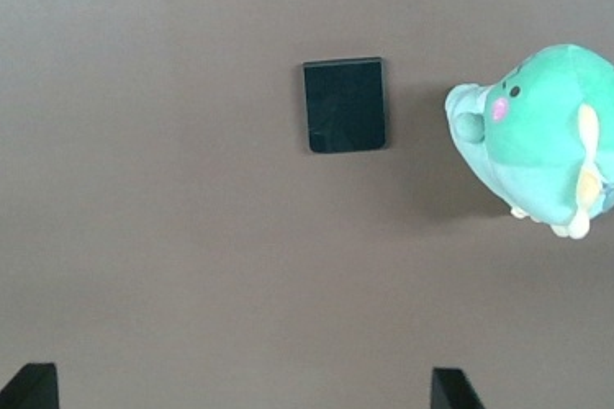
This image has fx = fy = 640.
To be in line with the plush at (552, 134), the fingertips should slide 180mm right.
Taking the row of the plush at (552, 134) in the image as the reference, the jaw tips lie below it.
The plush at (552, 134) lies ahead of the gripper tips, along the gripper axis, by 245mm.
